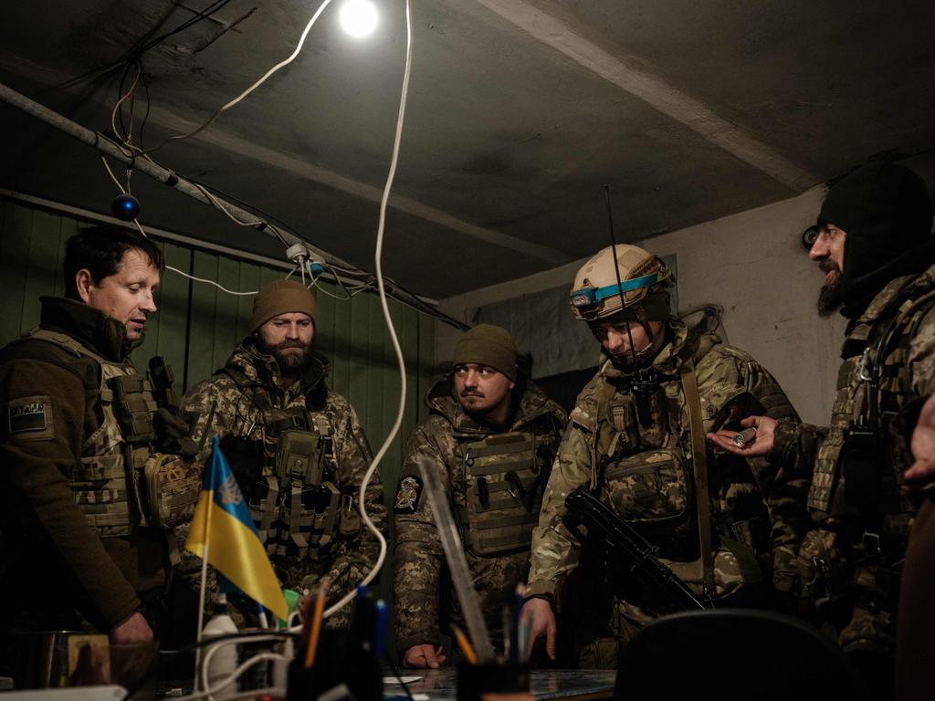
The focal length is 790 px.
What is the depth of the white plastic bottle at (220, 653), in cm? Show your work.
Opposite edges: (220, 595), (219, 700)
Actual size parallel to the image plane ≈ 17.5 cm
Size in the image = √((220 − 219)² + (700 − 595)²) = 105 px
Depth = focal length × actual size ÷ size in the image = 790 × 17.5 ÷ 105 = 131.7 cm
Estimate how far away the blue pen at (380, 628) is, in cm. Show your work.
Opposite edges: (381, 599), (380, 657)
Actual size parallel to the image plane ≈ 7.4 cm
Size in the image = √((381 − 380)² + (657 − 599)²) = 58 px
Depth = focal length × actual size ÷ size in the image = 790 × 7.4 ÷ 58 = 100.8 cm
